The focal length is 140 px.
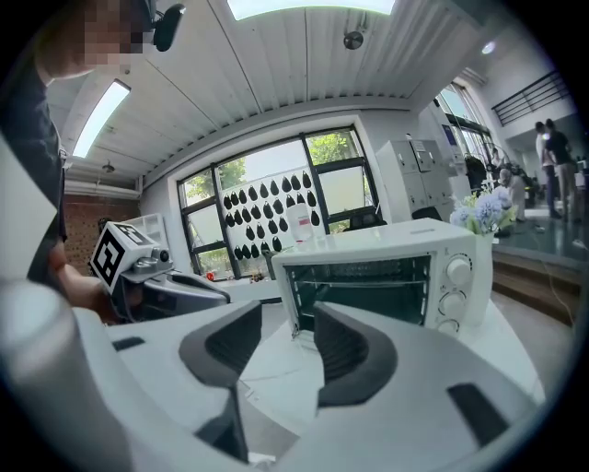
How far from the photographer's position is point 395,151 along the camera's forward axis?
1.281 metres

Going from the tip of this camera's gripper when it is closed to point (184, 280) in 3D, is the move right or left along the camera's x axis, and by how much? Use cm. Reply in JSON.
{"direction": "left", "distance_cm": 14.9}

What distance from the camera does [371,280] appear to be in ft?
1.389

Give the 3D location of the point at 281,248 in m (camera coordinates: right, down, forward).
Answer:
(-0.125, 0.214, 2.321)

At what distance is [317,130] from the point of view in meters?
2.074

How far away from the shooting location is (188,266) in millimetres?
2331

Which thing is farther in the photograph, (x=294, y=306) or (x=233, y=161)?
(x=233, y=161)

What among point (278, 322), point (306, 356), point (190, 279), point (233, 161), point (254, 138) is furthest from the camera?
point (233, 161)

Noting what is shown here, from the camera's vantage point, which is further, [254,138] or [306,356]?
[254,138]

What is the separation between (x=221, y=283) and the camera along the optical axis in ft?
7.406

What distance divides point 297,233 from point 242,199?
4.171ft

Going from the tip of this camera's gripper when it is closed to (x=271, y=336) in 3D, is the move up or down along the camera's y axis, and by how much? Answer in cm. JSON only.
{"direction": "down", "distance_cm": 28.4}

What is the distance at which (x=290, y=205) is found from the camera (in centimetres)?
223.2

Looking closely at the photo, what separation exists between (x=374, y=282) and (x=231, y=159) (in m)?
2.754

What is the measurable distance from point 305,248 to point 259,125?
7.577 feet

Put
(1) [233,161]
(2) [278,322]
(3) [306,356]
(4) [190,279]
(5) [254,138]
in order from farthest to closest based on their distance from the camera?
1. (1) [233,161]
2. (5) [254,138]
3. (2) [278,322]
4. (3) [306,356]
5. (4) [190,279]

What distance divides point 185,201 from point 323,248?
3132mm

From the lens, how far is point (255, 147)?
7.216ft

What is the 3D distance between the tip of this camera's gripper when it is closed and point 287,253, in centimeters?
24.2

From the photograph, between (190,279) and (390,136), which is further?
(390,136)

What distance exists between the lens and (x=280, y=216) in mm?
2274

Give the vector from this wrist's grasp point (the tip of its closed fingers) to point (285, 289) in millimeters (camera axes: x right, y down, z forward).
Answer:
(-1, 92, 257)

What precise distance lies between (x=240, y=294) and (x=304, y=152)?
8.373 feet

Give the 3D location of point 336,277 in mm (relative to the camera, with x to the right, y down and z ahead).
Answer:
(191, 165, 527)

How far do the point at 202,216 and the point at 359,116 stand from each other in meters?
3.261

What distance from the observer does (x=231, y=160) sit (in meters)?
2.265

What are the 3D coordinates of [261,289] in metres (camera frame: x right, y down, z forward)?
(-0.408, 0.829, 2.028)
